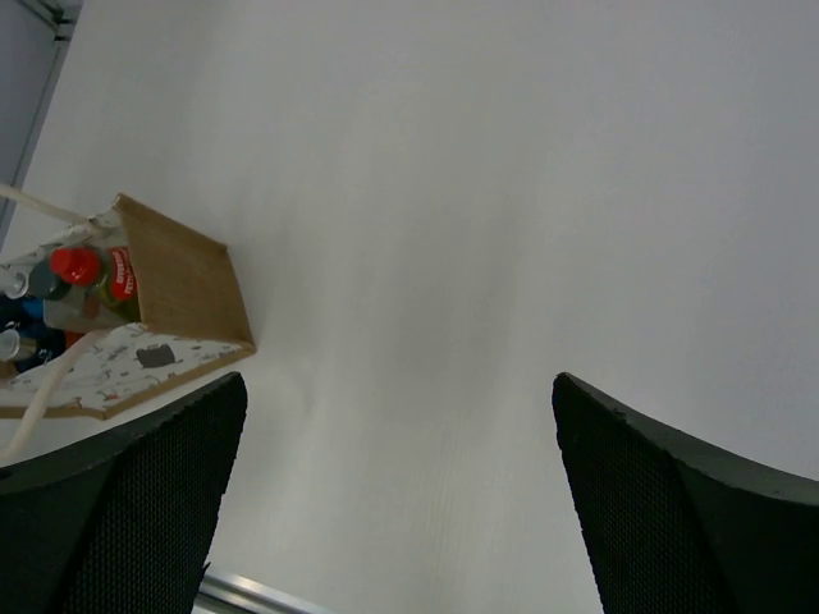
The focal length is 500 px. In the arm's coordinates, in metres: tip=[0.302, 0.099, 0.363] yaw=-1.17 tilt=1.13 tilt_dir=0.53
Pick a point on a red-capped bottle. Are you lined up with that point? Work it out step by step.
Red-capped bottle: pixel (104, 271)
Going straight down, the gripper lands at: (496, 419)
Offset right in the picture ≈ -0.306 m
Offset up in the picture ≈ 0.116 m
Picture right, in the arm's axes = (cos(yaw), sin(yaw)) = (cos(-1.17), sin(-1.17)) = (0.390, -0.921)
Picture up, in the arm's axes = (-sin(yaw), cos(yaw)) = (0.921, 0.390)
Move = offset right · picture right + offset up · picture up = -0.306 · (0.390, -0.921) + 0.116 · (0.921, 0.390) = (-0.013, 0.327) m
Target = tip + move = (0.302, 0.099) + (-0.013, 0.327) = (0.289, 0.426) m
Distance to move = √((-0.013)² + 0.327²) = 0.327 m
Lined up (within 0.02 m)? 0.327 ≥ 0.02, so no
